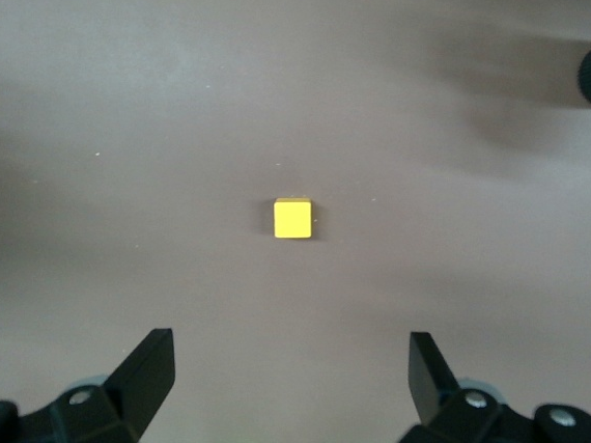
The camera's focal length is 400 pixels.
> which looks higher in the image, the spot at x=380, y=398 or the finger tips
the finger tips
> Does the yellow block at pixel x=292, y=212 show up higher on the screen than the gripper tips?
yes
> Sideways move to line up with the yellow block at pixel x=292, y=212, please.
left by 1.0 in
